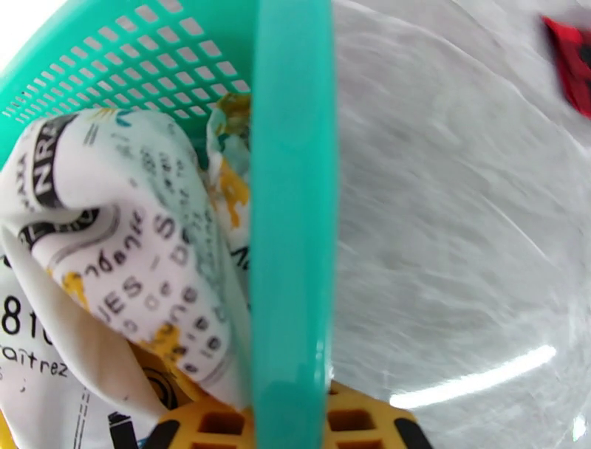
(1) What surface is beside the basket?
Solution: Glossy grey, marble-like surface
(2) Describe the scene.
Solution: A teal basket with a perforated side holds white fabric printed with dark lettering and yellow patches. Beside it is a shiny grey marbled surface with a bright light reflection, and a red item sits near the top right corner. Orange-yellow gripper fingers with dark tips show at the bottom edge.
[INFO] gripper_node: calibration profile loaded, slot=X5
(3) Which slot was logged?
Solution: The logged slot is X5.
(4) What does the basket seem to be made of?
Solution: Teal plastic
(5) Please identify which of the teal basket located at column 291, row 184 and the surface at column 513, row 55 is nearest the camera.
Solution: the teal basket located at column 291, row 184
